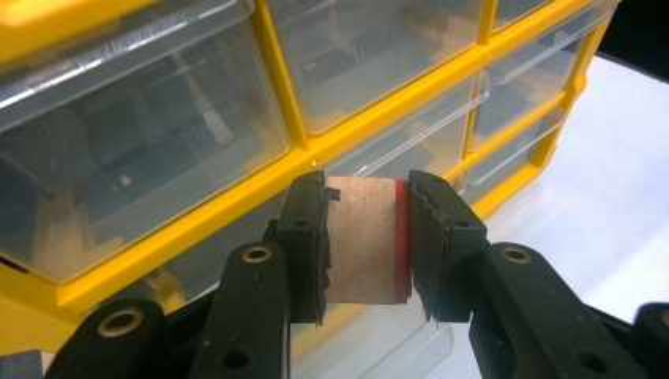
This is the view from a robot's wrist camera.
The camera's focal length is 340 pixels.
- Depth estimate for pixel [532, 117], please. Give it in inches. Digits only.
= 11.3
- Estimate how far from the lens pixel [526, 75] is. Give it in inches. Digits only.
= 9.6
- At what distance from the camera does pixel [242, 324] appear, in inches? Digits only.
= 2.1
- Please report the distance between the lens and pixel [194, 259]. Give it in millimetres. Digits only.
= 174
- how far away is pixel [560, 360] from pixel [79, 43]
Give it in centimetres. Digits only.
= 12.5
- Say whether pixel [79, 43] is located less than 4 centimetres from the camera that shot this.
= no
